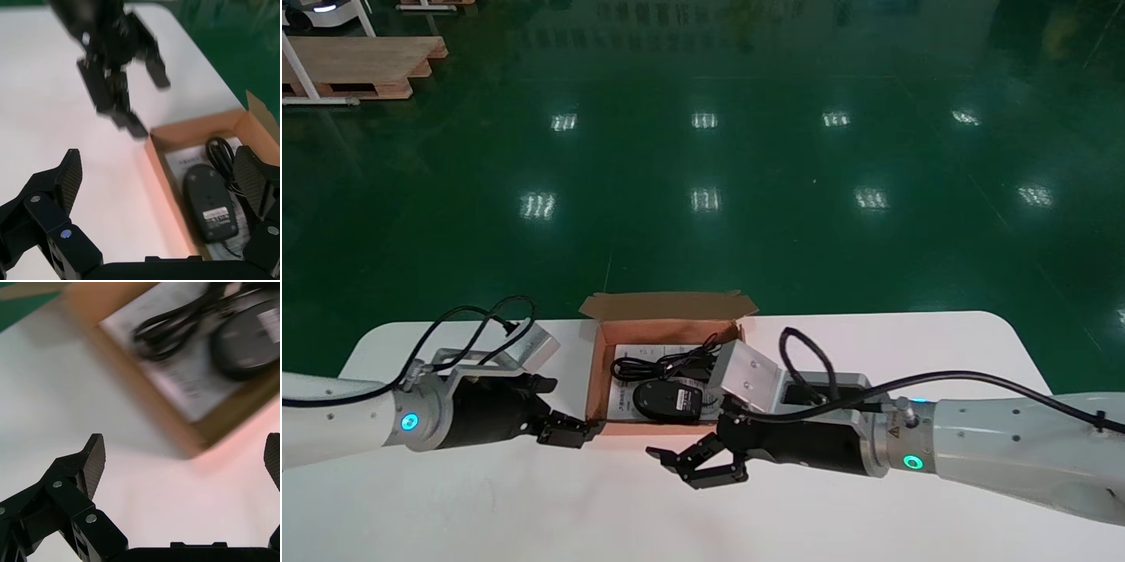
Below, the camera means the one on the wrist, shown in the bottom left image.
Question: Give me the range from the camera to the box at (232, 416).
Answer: ~259 millimetres

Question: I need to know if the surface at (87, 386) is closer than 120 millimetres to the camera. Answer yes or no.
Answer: no

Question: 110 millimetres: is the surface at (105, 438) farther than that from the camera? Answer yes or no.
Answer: yes

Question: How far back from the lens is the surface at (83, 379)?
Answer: ~271 millimetres

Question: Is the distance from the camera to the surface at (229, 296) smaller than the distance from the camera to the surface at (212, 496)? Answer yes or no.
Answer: no

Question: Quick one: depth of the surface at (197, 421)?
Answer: ~262 millimetres

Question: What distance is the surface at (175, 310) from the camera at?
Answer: ~280 millimetres

